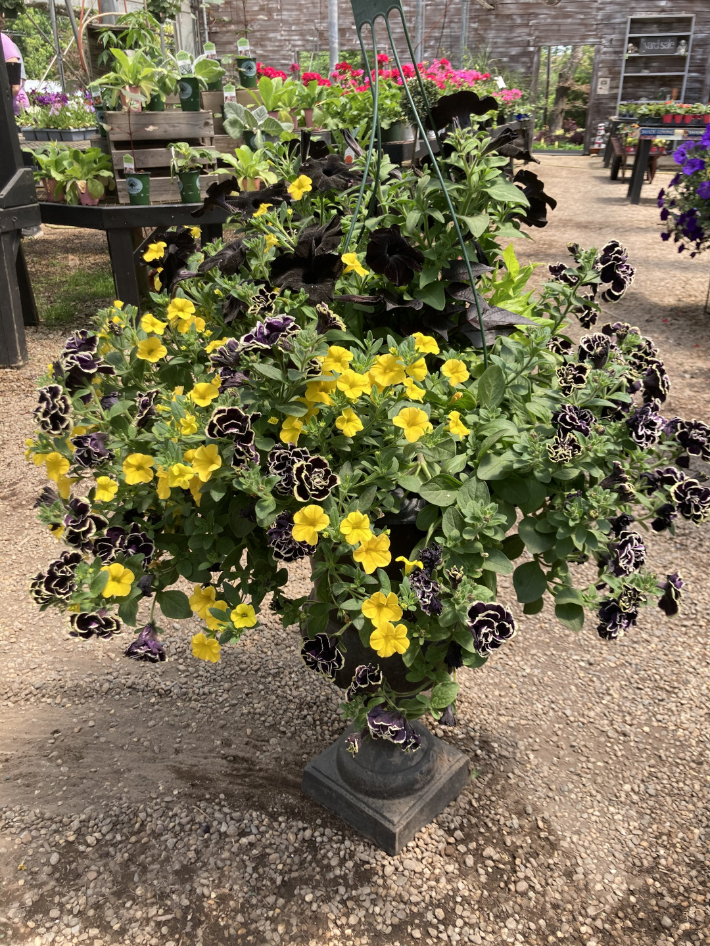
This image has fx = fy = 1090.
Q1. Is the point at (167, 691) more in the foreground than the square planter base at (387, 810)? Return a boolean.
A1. False

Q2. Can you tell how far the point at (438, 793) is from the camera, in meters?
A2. Approximately 1.663 m.

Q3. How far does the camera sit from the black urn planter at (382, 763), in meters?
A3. Approximately 1.631 m.

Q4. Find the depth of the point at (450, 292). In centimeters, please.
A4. Approximately 153.3 cm.

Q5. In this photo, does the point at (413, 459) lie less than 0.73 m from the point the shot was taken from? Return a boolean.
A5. False

